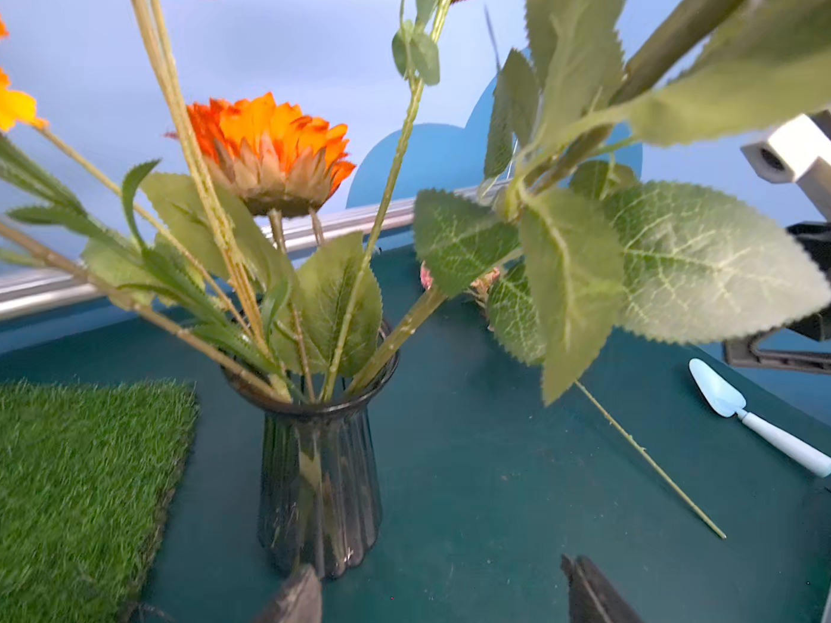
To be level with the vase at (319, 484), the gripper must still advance 125 mm.
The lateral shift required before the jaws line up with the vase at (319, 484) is 78 mm to the left.
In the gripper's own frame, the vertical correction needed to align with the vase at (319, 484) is 103 mm down.
